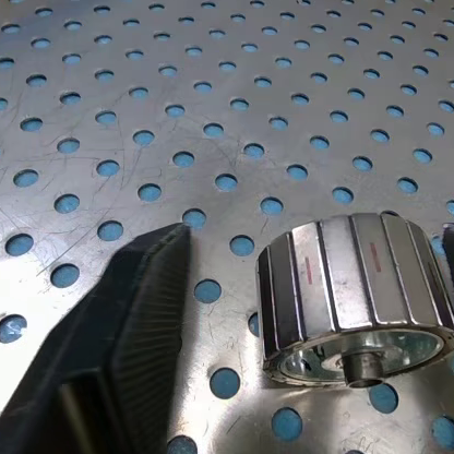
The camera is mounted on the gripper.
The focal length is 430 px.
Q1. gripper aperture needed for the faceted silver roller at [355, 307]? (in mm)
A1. Approx. 37 millimetres.

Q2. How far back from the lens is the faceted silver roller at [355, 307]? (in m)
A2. Approx. 0.076 metres.

